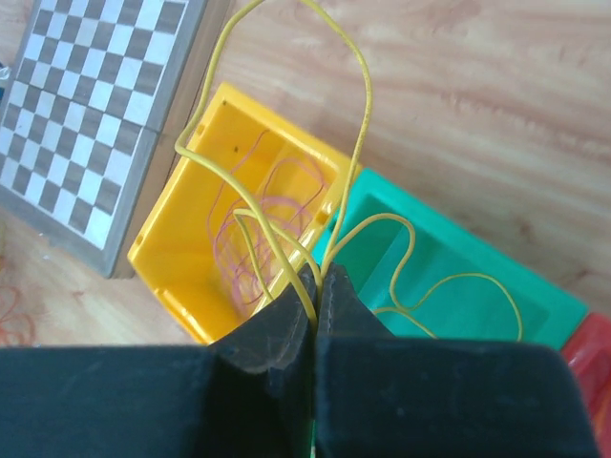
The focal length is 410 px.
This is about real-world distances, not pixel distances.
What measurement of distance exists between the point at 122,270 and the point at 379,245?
0.257 m

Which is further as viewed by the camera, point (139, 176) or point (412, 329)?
point (139, 176)

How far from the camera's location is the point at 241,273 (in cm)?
33.9

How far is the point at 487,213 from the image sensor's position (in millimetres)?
251

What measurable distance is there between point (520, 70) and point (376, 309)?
7.14 inches

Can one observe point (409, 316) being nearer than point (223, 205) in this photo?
Yes

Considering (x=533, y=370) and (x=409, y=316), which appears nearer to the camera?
(x=533, y=370)

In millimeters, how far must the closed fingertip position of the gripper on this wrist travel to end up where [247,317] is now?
197

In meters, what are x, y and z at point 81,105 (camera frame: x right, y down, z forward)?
(-0.232, -0.129, 0.440)

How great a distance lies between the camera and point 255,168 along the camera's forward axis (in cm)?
32.0

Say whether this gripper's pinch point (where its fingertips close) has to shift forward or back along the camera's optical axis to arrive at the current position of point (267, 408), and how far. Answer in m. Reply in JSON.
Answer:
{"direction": "back", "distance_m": 0.096}

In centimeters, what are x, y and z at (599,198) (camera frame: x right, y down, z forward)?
(16.8, -1.7, 22.1)

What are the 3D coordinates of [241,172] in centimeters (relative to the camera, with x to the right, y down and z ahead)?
(-4.8, -4.3, 31.5)

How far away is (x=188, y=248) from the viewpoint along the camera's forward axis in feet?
1.046

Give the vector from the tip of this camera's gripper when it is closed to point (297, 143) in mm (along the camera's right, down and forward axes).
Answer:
(-9, -66, 86)

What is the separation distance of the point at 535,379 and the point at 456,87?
27.5cm

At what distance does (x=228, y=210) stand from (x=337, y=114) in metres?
0.113

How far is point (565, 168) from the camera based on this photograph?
23.1cm

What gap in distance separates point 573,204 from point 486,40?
12.2cm

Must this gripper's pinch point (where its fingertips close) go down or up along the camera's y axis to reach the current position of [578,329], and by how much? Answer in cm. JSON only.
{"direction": "down", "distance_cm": 2.3}

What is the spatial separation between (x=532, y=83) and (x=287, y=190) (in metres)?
0.185

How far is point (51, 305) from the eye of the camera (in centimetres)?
47.1

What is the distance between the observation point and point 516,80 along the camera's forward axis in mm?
250

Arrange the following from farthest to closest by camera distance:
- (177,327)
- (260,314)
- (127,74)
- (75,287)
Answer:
(75,287)
(127,74)
(177,327)
(260,314)

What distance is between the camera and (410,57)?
28.8 centimetres

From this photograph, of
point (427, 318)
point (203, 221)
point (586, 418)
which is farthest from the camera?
point (203, 221)

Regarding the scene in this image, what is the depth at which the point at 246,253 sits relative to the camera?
0.338 meters
